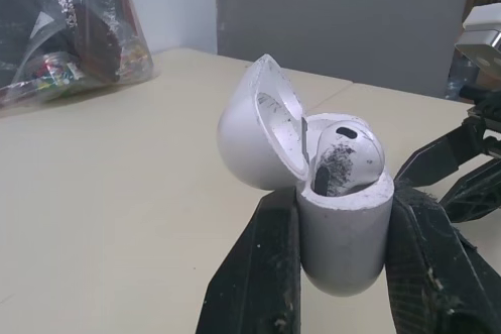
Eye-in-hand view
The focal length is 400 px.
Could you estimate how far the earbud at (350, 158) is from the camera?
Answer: 8.0 centimetres
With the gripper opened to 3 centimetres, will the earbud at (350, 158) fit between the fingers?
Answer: yes
